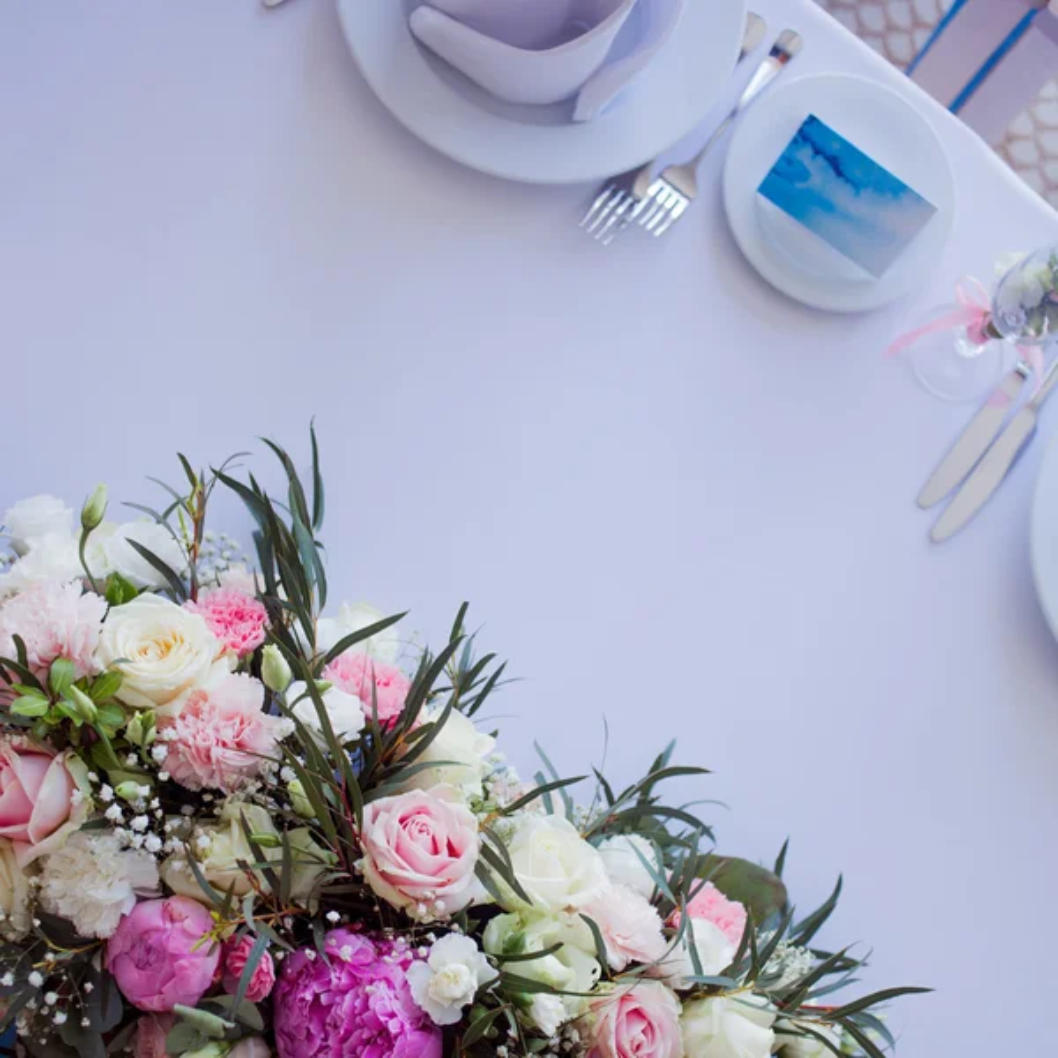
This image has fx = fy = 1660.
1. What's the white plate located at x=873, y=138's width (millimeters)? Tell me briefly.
Just about 171 millimetres.
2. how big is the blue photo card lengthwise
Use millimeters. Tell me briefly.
About 107 millimetres.
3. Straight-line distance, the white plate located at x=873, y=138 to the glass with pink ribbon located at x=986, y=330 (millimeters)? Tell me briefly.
The distance is about 160 millimetres.
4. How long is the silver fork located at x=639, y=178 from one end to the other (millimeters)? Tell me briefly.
It measures roughly 194 millimetres.
